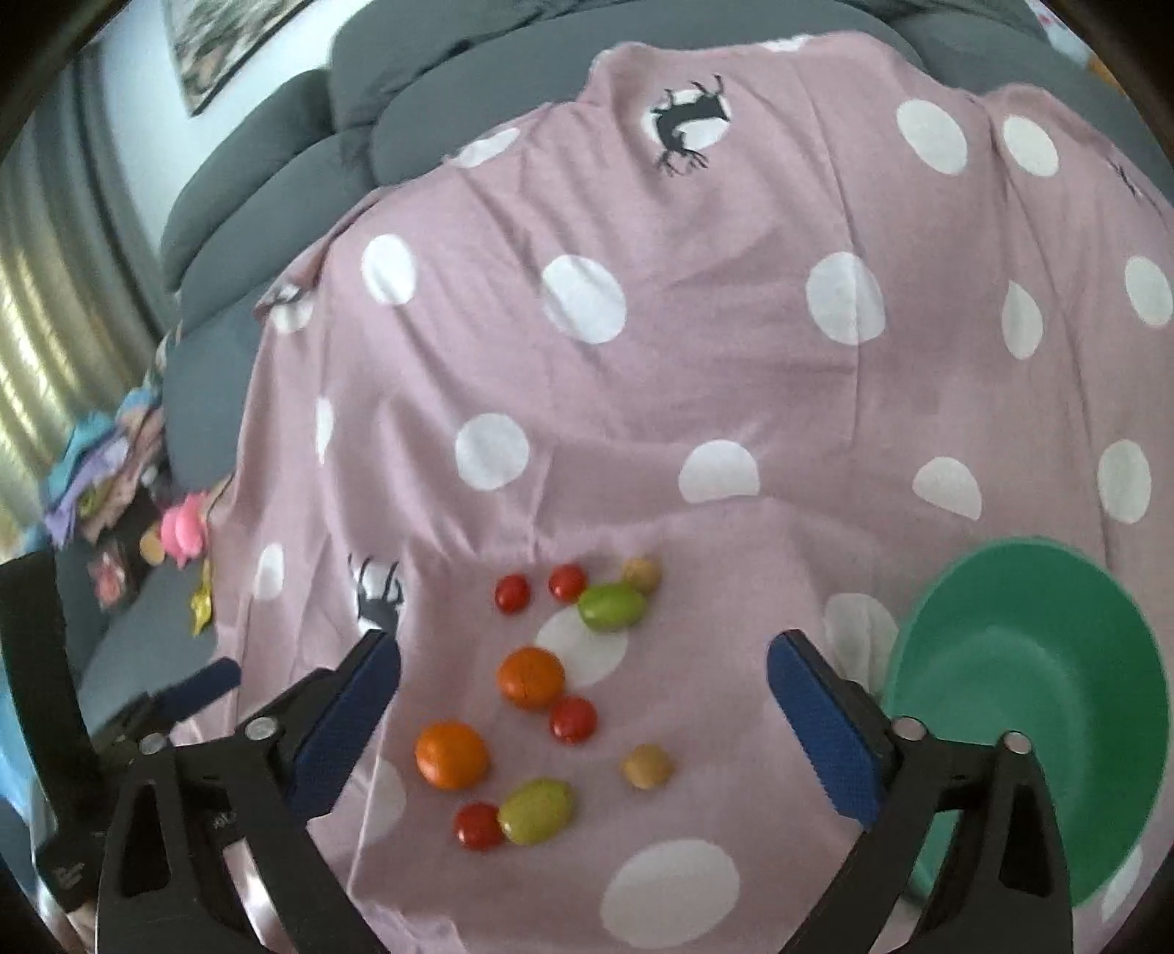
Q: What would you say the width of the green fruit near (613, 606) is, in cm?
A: 5 centimetres.
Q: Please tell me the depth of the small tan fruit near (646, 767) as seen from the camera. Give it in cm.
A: 21 centimetres.
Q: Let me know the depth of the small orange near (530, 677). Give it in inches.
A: 10 inches.
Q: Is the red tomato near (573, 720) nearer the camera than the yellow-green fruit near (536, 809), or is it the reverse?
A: The yellow-green fruit.
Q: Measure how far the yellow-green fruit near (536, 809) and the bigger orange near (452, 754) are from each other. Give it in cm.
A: 6 centimetres.
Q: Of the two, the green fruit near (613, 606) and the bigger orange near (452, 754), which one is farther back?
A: The green fruit.
